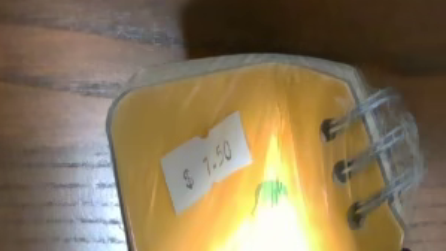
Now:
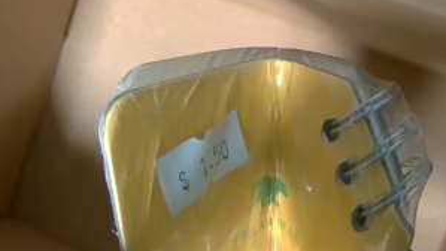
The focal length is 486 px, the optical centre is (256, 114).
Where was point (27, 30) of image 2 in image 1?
out of view
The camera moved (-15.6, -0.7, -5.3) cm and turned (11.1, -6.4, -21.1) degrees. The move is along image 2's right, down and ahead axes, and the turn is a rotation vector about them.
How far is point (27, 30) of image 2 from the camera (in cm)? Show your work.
Match in image 1: out of view, so can't triangulate
Estimated depth ≈ 19.2 cm
